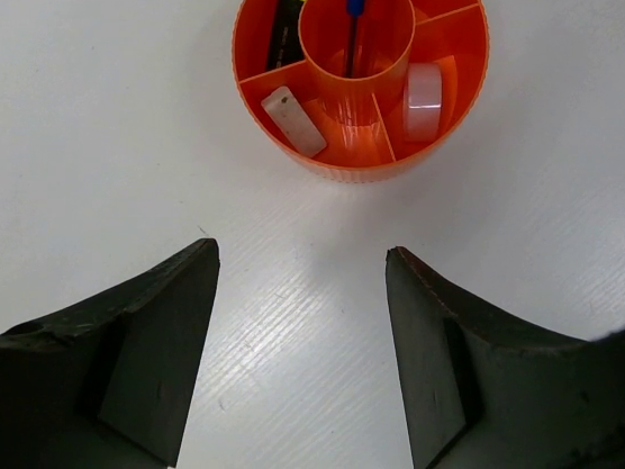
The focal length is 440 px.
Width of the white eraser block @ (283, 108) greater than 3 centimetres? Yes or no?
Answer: no
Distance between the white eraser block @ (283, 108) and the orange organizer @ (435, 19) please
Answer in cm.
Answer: 10.4 centimetres
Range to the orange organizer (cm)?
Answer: 25.3 centimetres
